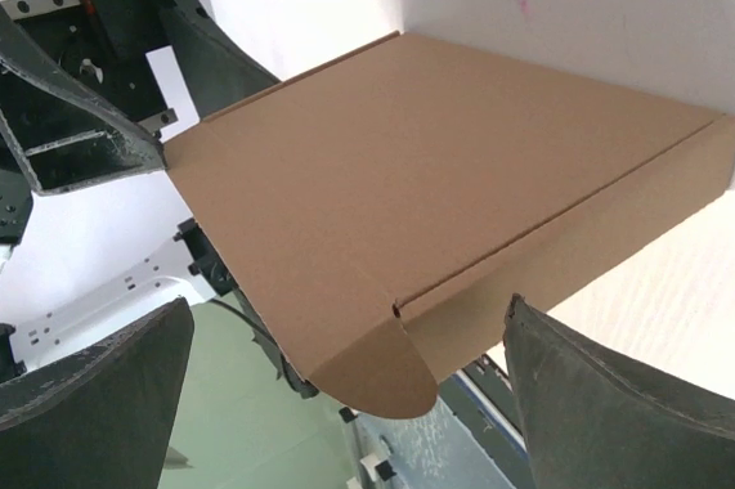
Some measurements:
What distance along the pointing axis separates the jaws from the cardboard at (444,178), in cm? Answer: 5.6 cm ahead.
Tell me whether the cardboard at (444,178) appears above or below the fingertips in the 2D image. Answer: In the 2D image, the cardboard at (444,178) is above the fingertips.
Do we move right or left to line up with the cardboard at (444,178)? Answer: Confirmed: right.
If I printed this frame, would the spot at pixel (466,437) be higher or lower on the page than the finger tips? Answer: In the frame, the spot at pixel (466,437) appears lower than the finger tips.
